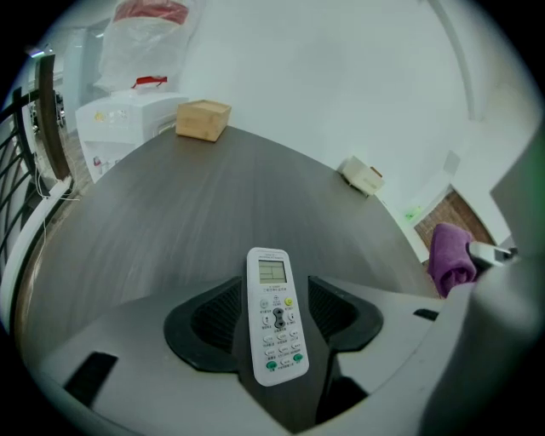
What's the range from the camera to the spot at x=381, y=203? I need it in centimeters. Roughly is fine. approximately 80 cm
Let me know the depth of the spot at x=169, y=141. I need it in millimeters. approximately 231 mm
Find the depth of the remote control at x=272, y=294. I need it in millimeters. approximately 111 mm
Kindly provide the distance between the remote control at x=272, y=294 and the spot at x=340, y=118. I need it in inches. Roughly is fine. approximately 28 in
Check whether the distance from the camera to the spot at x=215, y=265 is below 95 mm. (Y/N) N
